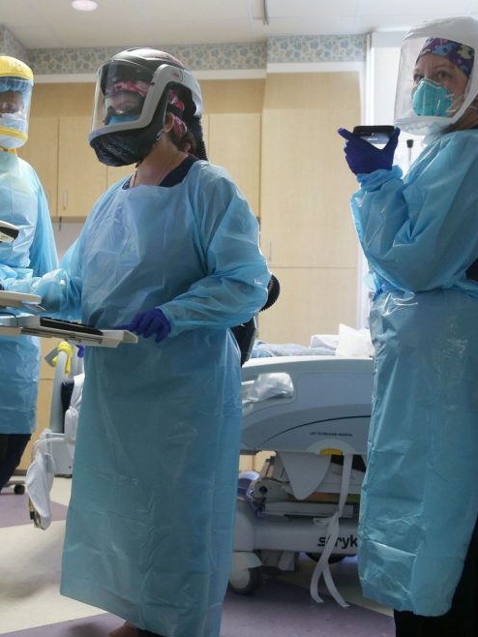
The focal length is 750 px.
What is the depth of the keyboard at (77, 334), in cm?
141.4
